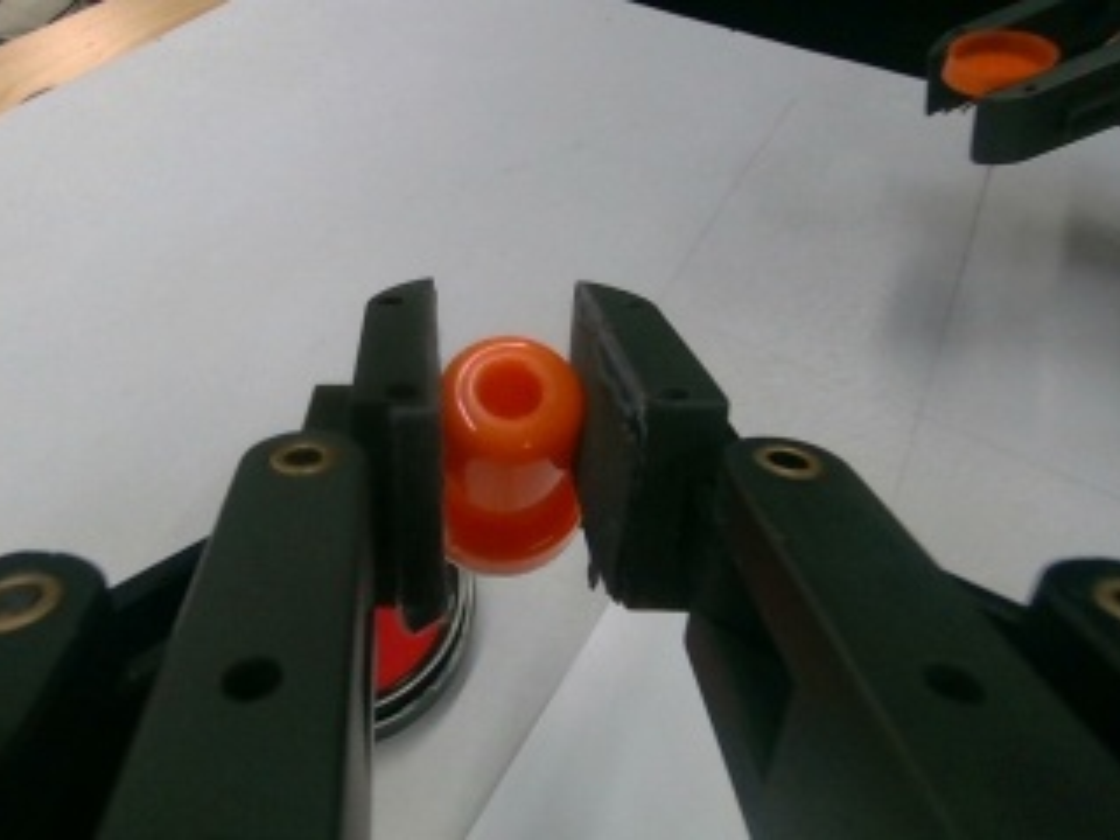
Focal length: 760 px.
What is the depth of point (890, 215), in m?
0.314
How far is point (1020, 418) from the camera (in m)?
0.244
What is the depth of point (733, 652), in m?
0.076
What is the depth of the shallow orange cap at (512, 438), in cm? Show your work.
True size ≈ 3.2 cm
Edge pixels: (512, 341), (512, 572)
Size in pixels = 572 − 341 = 231 px
Depth = focal length × true size ÷ size in pixels = 760 × 3.2 ÷ 231 = 10.5 cm
